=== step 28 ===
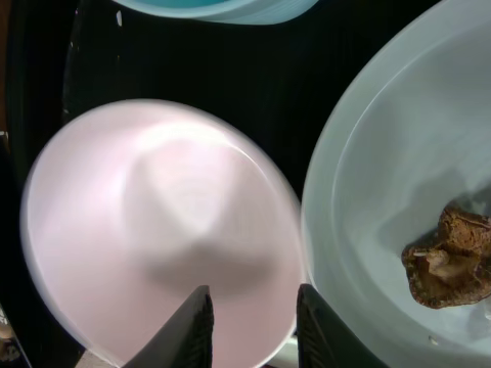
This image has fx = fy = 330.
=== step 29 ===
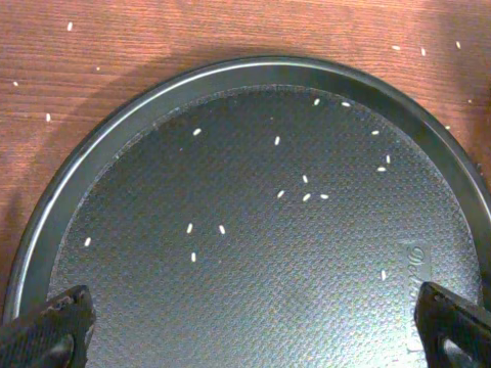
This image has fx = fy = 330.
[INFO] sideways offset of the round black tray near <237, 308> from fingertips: left by 0.5 in
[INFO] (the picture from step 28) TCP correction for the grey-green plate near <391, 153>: right by 2.3 in and up by 0.8 in
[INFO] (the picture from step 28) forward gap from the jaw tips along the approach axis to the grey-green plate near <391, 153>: 2.5 in
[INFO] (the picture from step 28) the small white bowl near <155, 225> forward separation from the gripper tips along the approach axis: 2.8 in
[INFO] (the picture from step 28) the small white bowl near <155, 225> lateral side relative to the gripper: left
